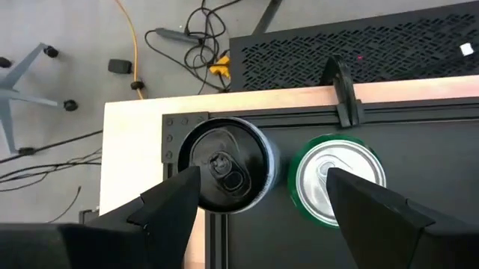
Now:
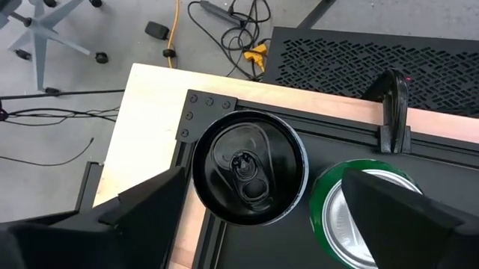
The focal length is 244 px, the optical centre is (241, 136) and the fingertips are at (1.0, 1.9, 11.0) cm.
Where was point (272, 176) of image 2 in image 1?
[244, 166]
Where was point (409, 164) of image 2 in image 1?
[365, 131]
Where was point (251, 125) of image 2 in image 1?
[219, 130]
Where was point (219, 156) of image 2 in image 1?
[198, 161]
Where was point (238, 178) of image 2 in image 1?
[217, 175]
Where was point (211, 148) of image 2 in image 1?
[192, 157]
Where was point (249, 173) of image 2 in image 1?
[225, 169]
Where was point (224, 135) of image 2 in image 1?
[199, 143]
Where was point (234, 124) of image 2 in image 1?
[204, 132]
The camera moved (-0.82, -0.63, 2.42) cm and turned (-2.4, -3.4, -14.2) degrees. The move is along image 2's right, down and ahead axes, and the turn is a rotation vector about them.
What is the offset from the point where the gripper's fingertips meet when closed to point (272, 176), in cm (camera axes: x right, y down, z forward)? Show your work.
In image 1: (244, 166)
Lens distortion: small
Without the rotation = (244, 166) rotated by (2.4, 3.4, 14.2) degrees = (252, 157)
Parallax in x = 252 - 272 = -20 px
Pixels from centre = 252 - 241 = 11 px
Depth = (focal length · move right - pixels from centre · move ahead) / parallax = (244 · (-0.82) - 11 · 2.42) / (-20) = (-200.08 - 26.62) / (-20) = -226.7 / (-20) = 11.3 cm
Right of the camera = (x - centre x) · depth / focal length = (272 - 241) · 11.3 / 244 = 1.4 cm
Down from the camera = (y - centre y) · depth / focal length = (176 - 136) · 11.3 / 244 = 1.9 cm
Offset = (right, down, depth) - fingertips = (1.4, 1.9, 11.3) - (1.0, 1.9, 11.0) = (0.4, 0.0, 0.3) cm
Between the fingers? yes
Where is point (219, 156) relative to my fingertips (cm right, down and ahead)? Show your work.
In image 1: (198, 161)
Lens distortion: small
Without the rotation = (198, 161) rotated by (2.4, 3.4, 14.2) degrees = (209, 141)
Parallax in y = 141 - 156 = -15 px
Pixels from centre = 141 - 136 = 5 px
Depth = (focal length · move down - pixels from centre · move ahead) / parallax = (244 · (-0.63) - 5 · 2.42) / (-15) = (-153.72 - 12.1) / (-15) = -165.82 / (-15) = 11.1 cm
Right of the camera = (x - centre x) · depth / focal length = (219 - 241) · 11.1 / 244 = -1.0 cm
Down from the camera = (y - centre y) · depth / focal length = (156 - 136) · 11.1 / 244 = 0.9 cm
Offset = (right, down, depth) - fingertips = (-1.0, 0.9, 11.1) - (1.0, 1.9, 11.0) = (-2.0, -1.0, 0.1) cm
Between the fingers? maybe
